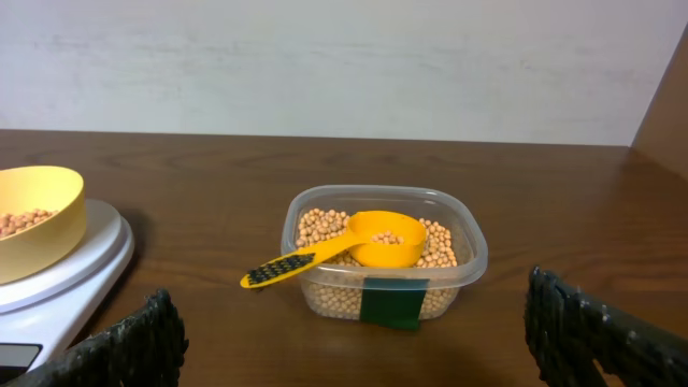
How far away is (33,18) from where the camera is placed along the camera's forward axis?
1.682 ft

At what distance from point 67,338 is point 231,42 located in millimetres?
442

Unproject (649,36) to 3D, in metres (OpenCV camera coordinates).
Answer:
(0.490, -0.247, 0.548)

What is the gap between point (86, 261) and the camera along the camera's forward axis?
0.287 meters

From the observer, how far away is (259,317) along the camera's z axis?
0.291m

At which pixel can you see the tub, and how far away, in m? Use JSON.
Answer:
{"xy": [339, 299], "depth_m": 0.268}

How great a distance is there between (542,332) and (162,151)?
22.78 inches

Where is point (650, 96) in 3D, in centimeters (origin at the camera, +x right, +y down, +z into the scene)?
(53.6, -16.5, 59.6)

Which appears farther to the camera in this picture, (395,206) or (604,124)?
(604,124)

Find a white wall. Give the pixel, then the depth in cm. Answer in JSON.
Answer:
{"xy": [321, 65], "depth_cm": 55.7}

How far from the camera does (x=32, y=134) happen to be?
0.578m

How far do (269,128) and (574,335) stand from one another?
1.904 ft

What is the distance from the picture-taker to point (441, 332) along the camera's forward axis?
286mm

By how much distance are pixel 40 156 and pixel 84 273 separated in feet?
1.172

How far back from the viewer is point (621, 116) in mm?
614

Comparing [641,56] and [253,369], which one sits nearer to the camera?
[253,369]

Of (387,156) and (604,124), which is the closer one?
(387,156)

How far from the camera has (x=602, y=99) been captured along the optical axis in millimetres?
597

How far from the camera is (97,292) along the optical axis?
281 mm
